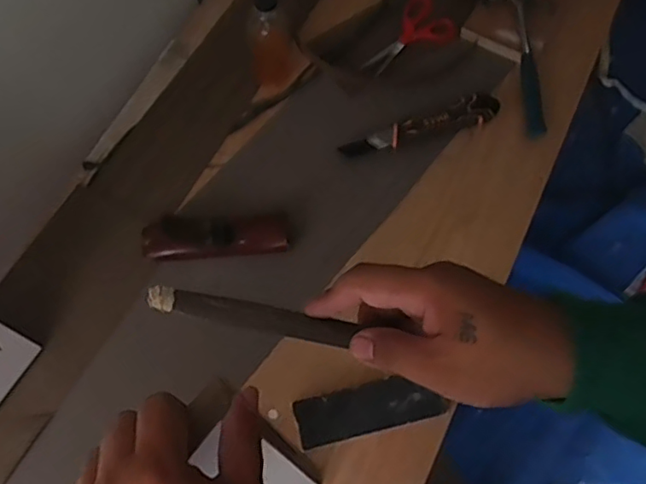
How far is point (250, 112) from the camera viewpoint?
0.907 m

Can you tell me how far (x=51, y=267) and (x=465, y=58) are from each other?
668 millimetres

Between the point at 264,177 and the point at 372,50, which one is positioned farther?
the point at 372,50

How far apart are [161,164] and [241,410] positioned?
2.005ft

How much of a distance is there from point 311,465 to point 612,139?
3.948 ft

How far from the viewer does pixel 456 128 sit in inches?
34.22

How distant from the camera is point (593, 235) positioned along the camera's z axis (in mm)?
1468

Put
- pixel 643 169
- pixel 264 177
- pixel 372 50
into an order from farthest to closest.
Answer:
pixel 643 169, pixel 372 50, pixel 264 177

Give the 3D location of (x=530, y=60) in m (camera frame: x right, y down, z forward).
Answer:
(0.307, -0.269, 0.903)

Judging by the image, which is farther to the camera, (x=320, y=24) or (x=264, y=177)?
(x=320, y=24)

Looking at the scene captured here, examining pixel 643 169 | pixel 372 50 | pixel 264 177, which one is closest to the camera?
pixel 264 177

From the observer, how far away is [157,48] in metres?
0.926

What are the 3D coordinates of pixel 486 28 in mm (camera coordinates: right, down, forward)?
(251, -328, 934)

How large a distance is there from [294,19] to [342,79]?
0.117 m

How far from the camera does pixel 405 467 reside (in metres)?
0.696

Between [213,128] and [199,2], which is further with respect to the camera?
[199,2]

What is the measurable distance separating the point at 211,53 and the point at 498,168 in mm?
464

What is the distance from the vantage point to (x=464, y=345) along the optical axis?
1.013 ft

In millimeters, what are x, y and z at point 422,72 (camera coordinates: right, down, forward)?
(149, -253, 906)

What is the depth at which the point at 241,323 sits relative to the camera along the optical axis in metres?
0.351

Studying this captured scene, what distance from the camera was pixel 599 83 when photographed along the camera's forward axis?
159.8 cm

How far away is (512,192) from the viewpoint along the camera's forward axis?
0.849 metres

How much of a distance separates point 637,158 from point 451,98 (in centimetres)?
83.2
